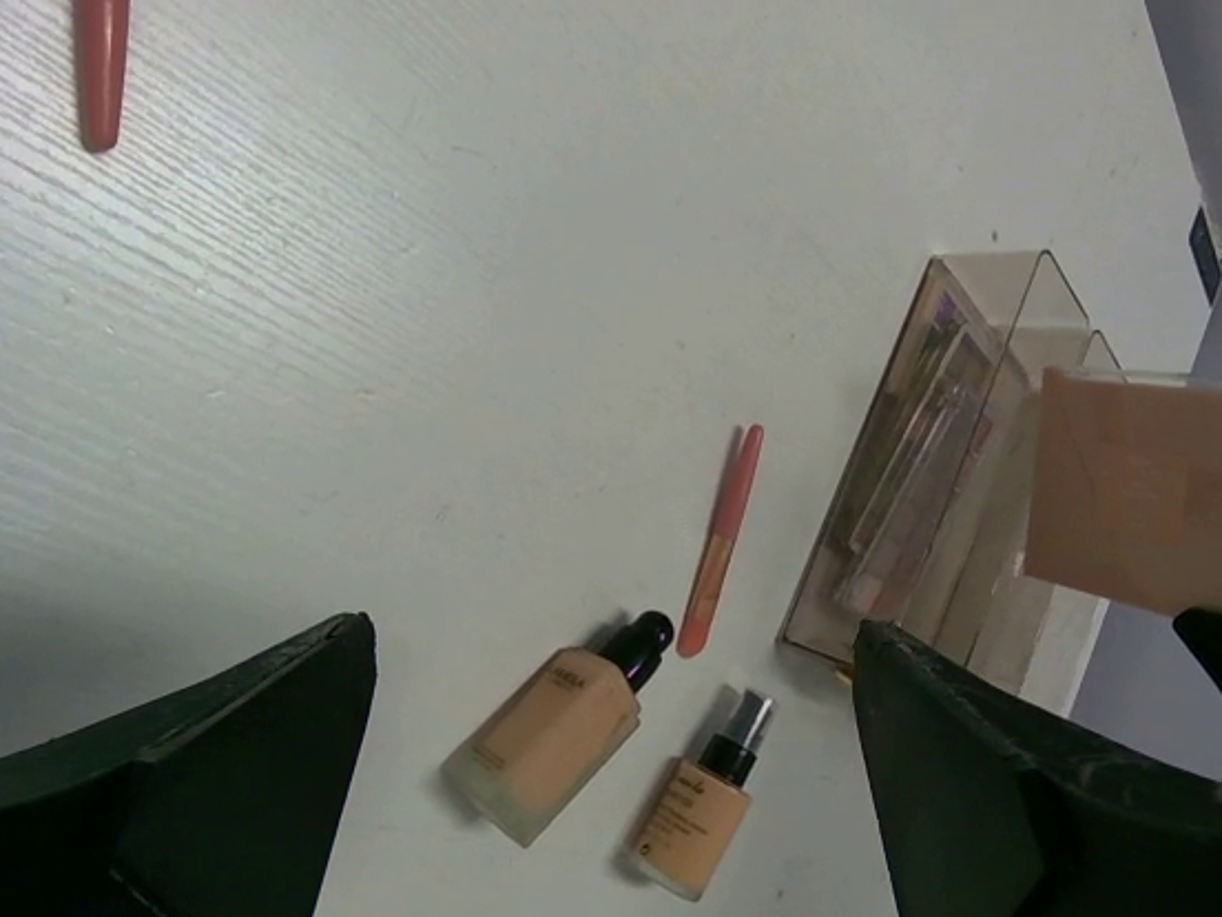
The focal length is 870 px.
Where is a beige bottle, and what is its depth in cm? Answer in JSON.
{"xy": [572, 716], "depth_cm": 31.7}
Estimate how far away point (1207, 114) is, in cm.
65.6
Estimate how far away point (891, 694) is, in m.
0.13
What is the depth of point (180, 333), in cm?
23.1
